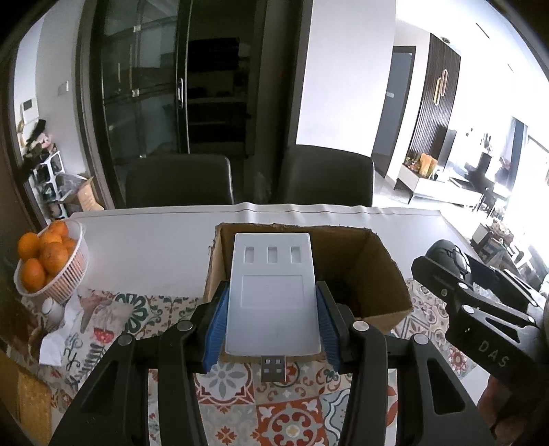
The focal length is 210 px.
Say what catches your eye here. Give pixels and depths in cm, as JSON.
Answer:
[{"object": "flat white USB hub", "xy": [272, 291], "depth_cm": 10.8}, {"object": "patterned cloth", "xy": [291, 411], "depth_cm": 22.0}, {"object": "open cardboard box", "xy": [346, 274], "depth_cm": 36.4}, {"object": "table", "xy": [154, 247], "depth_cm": 43.8}]

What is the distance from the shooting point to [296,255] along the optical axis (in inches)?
4.81

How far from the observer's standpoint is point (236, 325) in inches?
3.79

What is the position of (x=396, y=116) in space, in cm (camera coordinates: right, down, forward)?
(200.5, -188.6, 259.8)

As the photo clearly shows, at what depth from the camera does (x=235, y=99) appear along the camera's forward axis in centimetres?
127.6

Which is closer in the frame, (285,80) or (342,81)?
(342,81)

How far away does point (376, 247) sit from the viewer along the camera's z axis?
29.1 centimetres

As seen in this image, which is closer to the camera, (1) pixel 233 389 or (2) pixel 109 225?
(1) pixel 233 389

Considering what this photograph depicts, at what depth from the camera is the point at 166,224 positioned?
0.503 metres

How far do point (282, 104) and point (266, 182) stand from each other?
642 mm

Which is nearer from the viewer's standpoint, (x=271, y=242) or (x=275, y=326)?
(x=275, y=326)

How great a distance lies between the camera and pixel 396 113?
2582 millimetres

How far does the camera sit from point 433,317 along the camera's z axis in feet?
1.106

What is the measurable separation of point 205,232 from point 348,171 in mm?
573

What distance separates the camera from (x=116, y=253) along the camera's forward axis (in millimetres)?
407

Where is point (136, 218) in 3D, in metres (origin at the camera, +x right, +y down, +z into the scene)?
(-0.384, -0.042, 0.509)

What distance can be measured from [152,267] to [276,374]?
39.9 centimetres

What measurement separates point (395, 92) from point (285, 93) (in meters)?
2.707
